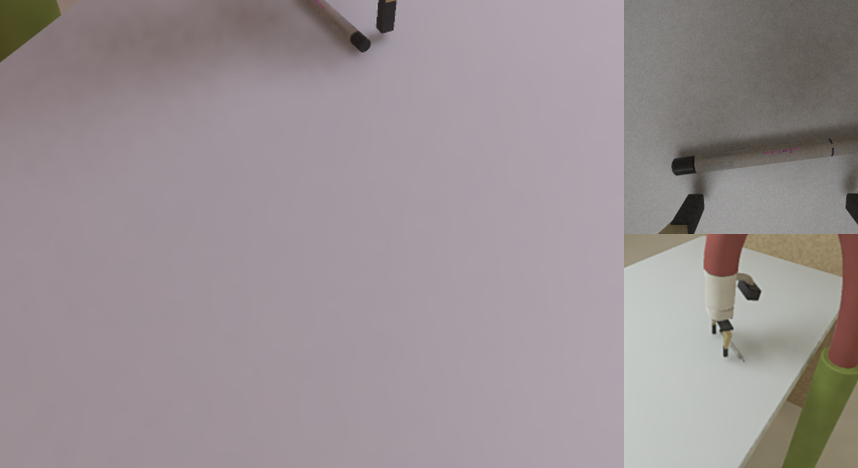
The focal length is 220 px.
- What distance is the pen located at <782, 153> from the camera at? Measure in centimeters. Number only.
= 10.6
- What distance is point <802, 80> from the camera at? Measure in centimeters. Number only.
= 11.0
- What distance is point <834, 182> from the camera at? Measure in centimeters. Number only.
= 11.6
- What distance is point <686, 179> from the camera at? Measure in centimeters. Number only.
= 11.9
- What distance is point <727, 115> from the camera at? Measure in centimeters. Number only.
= 11.4
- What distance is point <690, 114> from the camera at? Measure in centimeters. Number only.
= 11.5
